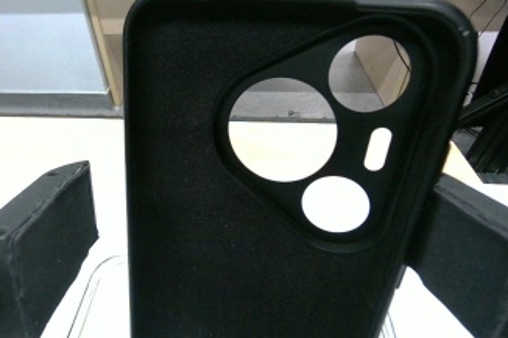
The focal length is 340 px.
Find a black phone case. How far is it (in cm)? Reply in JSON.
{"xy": [268, 187], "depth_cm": 7.8}
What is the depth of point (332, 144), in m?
0.304
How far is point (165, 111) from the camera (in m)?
0.071
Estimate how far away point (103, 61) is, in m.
1.365
